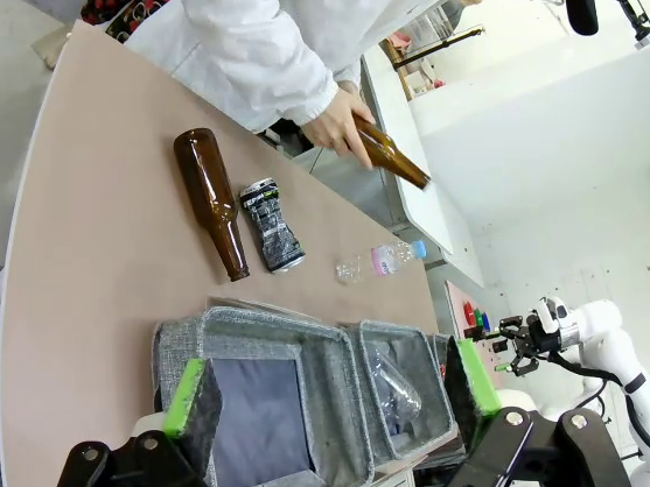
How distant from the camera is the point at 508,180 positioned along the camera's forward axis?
2.853 meters

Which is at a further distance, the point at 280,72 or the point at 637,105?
the point at 637,105

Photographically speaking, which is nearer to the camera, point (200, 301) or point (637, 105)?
point (200, 301)

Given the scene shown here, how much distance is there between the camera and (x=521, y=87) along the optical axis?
7.147 feet

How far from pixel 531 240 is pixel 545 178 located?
22.41 inches

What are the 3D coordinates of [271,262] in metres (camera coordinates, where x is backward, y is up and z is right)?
(-0.590, -0.027, -0.075)

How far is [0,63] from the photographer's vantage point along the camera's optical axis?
1.035 m

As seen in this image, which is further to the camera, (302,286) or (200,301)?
(302,286)

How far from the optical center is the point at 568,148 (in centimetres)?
252.8

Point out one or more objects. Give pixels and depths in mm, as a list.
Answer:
- dark crushed can (272, 225): 591 mm

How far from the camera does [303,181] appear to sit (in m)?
0.814

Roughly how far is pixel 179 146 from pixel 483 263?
128.17 inches

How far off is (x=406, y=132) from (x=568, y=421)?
6.958 feet

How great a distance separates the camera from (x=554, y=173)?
277.5cm

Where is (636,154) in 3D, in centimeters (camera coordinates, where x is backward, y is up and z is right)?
(-252.6, 67.2, 233.9)

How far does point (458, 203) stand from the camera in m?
3.100

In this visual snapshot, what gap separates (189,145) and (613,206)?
338.6 cm

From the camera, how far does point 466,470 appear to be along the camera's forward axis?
7.8 cm
